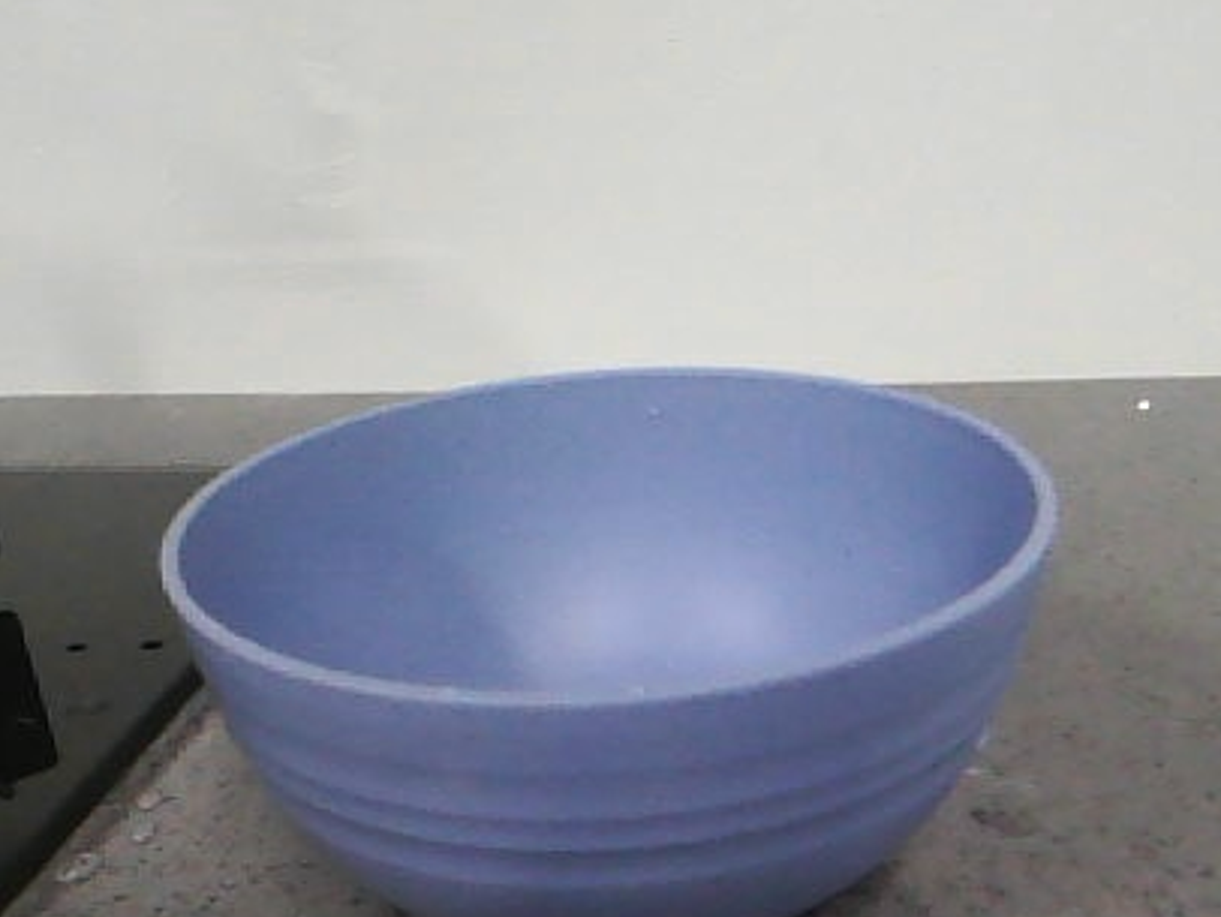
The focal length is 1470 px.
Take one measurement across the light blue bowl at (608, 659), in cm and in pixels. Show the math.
Actual span ~ 11.9 cm
Edge pixels: (221, 700), (1026, 620)
Span in the image = sqrt((1026 - 221)**2 + (700 - 620)**2) = 809 px
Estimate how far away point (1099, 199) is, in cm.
52.2
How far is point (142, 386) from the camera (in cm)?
58.9
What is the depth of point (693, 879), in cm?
20.7
